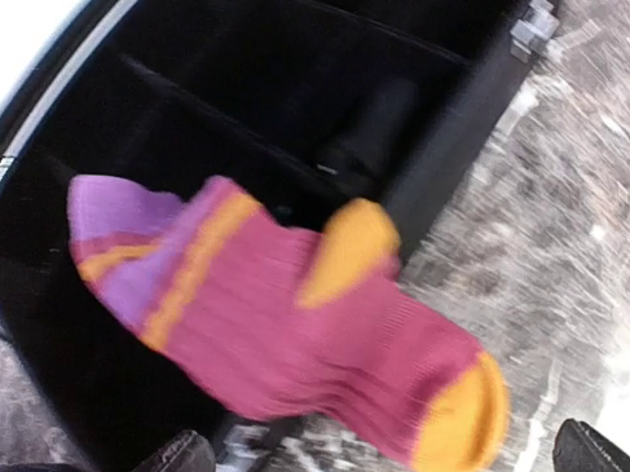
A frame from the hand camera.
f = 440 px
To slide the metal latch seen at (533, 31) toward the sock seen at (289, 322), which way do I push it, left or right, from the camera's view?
left
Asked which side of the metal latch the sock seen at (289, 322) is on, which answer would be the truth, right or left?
left
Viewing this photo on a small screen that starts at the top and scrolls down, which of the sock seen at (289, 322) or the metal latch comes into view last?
the sock
